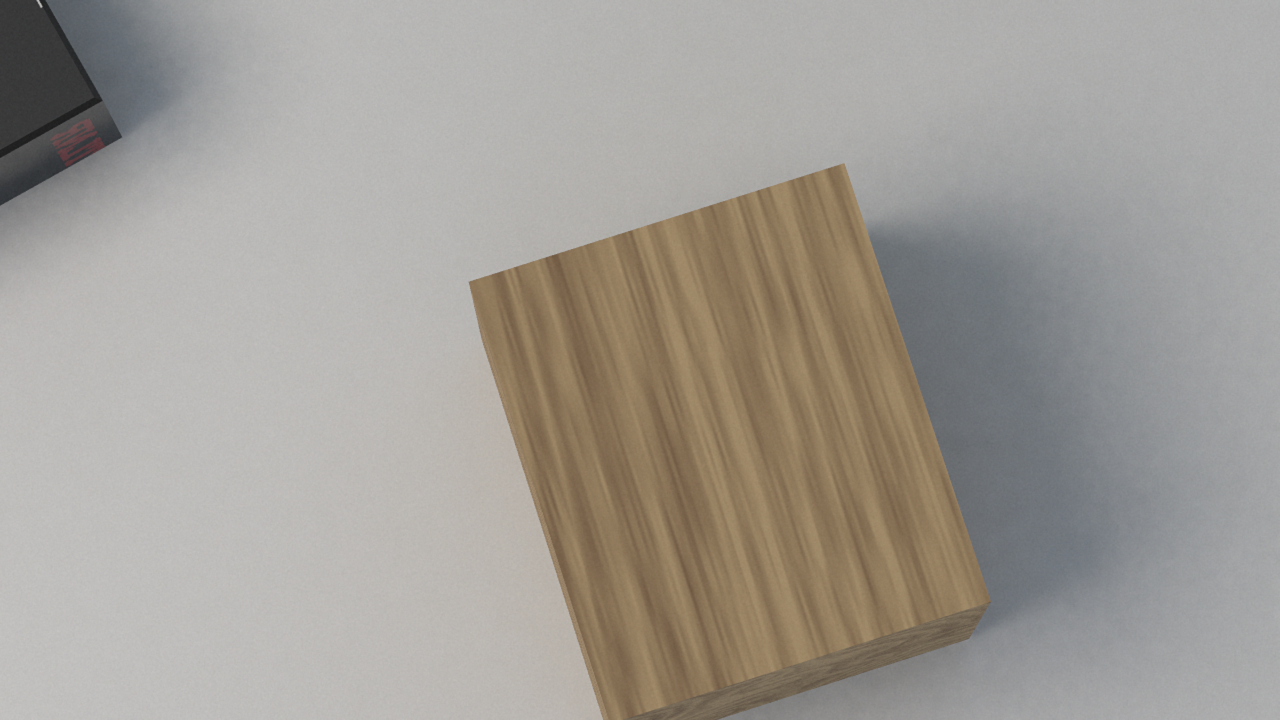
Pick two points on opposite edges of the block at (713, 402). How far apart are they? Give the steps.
Actual size ≈ 6.8 cm
Opposite edges: (656, 222), (806, 690)
Size in pixels = √((806 − 656)² + (690 − 222)²) = 491 px
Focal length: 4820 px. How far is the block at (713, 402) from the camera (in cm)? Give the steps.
Depth = focal length × actual size / size in pixels = 4820 × 6.8 / 491 = 66.8 cm
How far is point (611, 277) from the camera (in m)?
0.621
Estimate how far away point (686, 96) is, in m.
0.670
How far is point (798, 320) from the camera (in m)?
0.620
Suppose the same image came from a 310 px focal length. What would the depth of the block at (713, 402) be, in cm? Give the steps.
Depth = focal length × actual size / size in pixels = 310 × 6.8 / 491 = 4.3 cm
